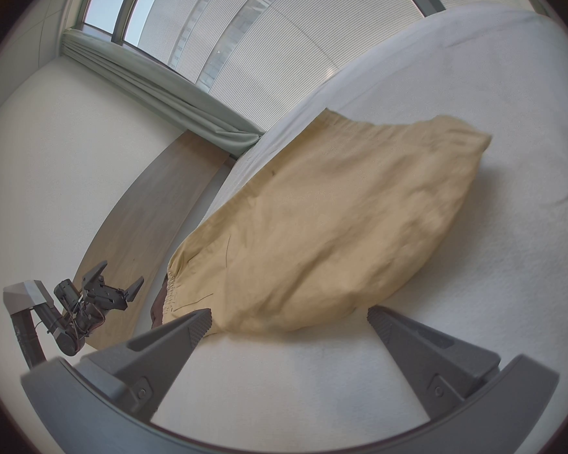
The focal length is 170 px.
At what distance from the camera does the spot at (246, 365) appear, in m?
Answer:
0.119
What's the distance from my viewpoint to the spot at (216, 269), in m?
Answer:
0.251
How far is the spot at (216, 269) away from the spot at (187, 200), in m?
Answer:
0.889
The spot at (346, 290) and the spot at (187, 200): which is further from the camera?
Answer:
spot at (187, 200)
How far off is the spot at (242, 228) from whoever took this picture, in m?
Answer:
0.271
